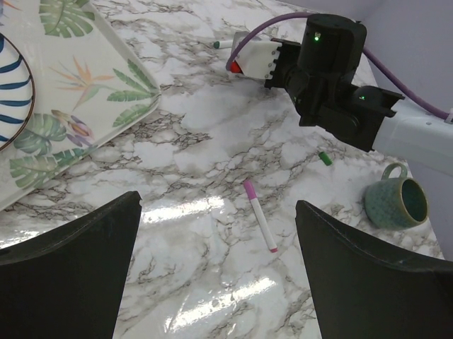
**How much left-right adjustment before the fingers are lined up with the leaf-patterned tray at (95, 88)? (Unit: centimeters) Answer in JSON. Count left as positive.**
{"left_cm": 17.9}

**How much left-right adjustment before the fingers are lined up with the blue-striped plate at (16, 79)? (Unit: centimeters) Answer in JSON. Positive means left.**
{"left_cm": 24.5}

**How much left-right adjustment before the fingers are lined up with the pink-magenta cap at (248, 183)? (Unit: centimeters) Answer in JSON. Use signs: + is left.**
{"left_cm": -3.9}

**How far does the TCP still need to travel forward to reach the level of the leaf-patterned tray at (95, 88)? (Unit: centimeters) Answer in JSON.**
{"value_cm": 25.5}

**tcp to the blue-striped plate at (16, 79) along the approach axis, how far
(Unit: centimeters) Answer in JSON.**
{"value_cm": 21.3}

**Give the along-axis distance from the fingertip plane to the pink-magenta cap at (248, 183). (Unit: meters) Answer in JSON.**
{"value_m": 0.201}

